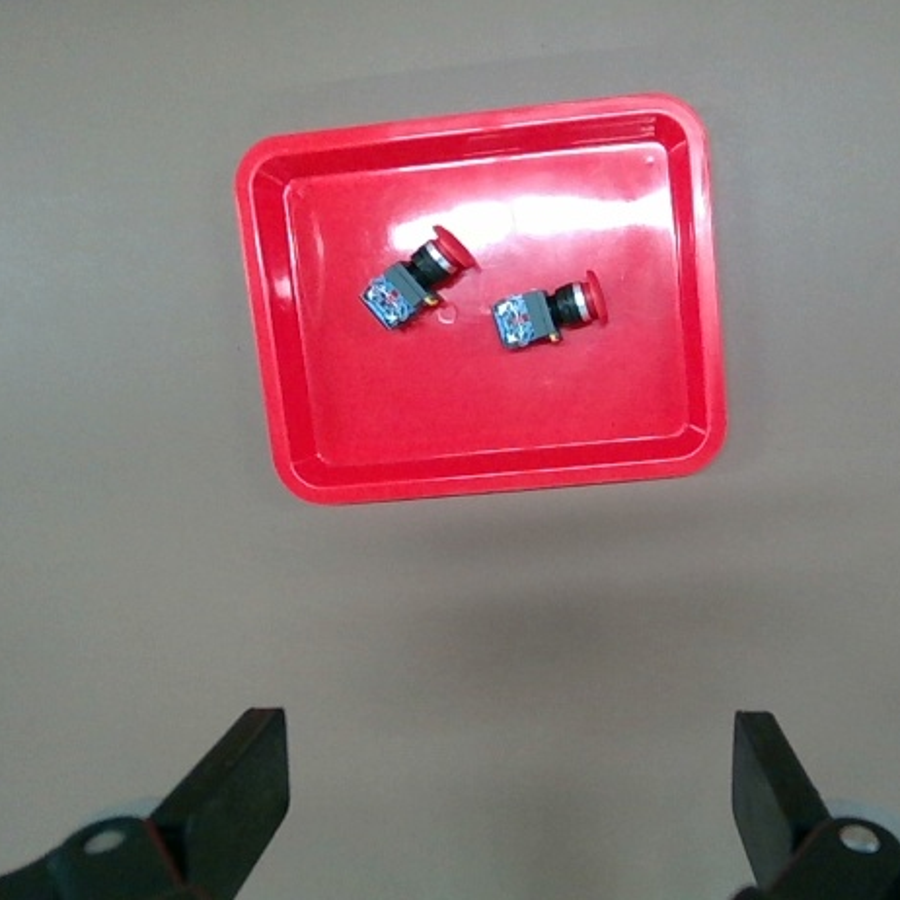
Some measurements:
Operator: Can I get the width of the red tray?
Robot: 0.329 metres
